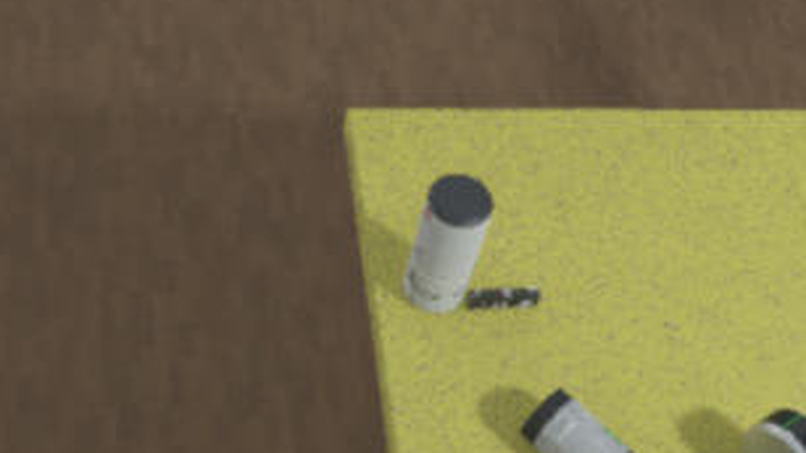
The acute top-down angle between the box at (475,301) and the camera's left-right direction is 8 deg.
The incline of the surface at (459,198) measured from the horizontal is 0 deg.
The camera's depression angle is 54 deg.
